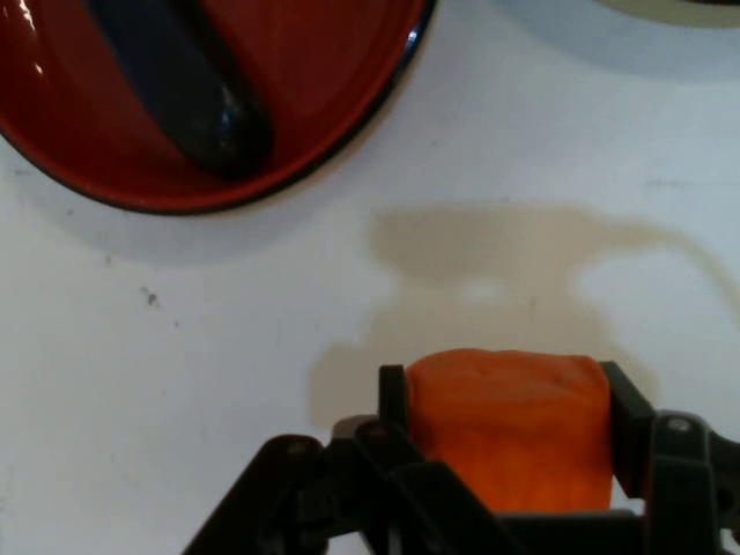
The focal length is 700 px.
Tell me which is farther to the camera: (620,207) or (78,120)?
(78,120)

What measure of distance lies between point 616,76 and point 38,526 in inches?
14.02

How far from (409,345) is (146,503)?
0.522 ft

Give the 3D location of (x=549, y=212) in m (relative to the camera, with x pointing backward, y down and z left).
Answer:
(-0.290, -0.027, -0.074)

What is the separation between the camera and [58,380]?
1.181 ft

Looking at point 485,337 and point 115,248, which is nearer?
point 485,337

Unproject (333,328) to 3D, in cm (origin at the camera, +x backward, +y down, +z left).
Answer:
(-31.9, 2.4, 1.7)

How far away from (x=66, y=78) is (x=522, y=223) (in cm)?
22.5

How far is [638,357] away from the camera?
28.5cm

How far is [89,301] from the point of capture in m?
0.352

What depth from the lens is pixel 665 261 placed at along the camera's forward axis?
28.0cm

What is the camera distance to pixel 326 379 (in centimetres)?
32.1

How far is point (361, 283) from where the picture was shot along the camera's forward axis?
0.314 meters

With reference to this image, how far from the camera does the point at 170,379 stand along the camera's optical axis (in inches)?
13.49

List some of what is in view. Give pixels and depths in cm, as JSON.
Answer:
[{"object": "red plate", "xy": [347, 104], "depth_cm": 29.5}]

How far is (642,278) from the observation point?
28.3 cm

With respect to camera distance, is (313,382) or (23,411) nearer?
(313,382)

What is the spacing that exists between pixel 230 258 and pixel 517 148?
0.459ft
